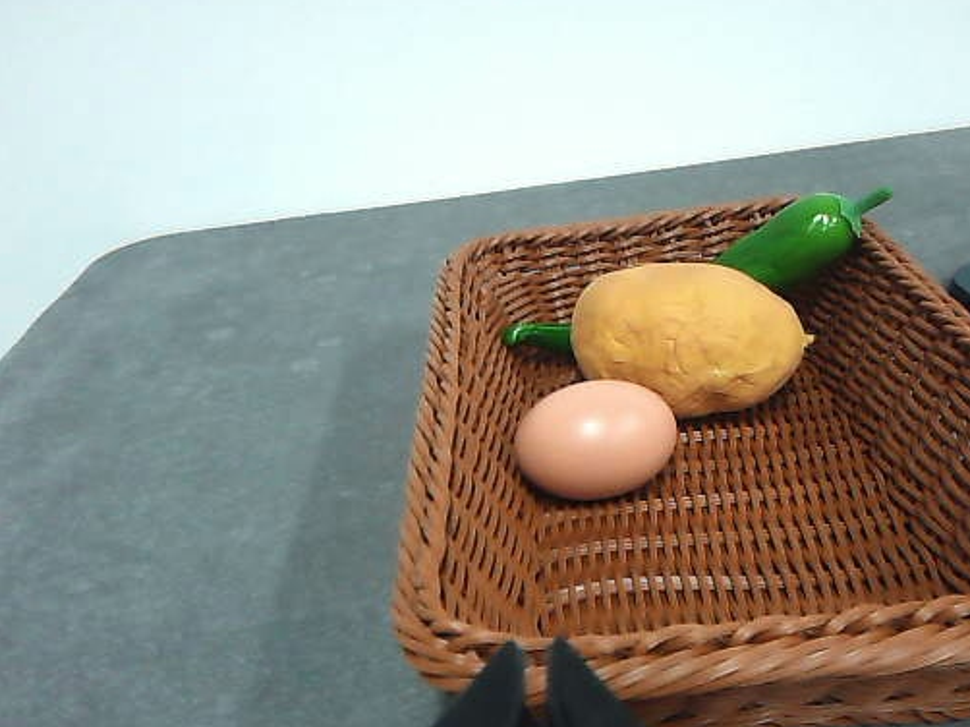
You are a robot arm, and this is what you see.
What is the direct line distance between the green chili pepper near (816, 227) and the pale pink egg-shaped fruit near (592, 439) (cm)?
Approximately 15.2 cm.
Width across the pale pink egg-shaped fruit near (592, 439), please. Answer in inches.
It measures about 1.6 in.
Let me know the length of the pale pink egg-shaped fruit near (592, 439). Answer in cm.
Probably 5.8 cm.
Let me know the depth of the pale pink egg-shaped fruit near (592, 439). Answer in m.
Estimated at 0.307 m.
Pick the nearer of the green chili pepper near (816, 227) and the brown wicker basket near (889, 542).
The brown wicker basket is nearer.
